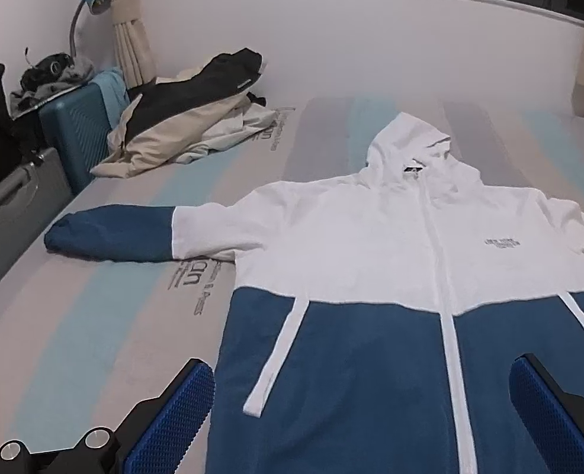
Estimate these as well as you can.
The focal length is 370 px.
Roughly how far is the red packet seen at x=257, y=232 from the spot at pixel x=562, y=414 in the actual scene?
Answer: This image doesn't seem to have a red packet in it.
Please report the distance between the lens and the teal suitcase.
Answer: 93.1cm
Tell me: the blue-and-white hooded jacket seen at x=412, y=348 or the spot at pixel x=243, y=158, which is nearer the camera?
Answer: the blue-and-white hooded jacket seen at x=412, y=348
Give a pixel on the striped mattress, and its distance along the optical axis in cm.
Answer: x=86, y=336, 44.9cm
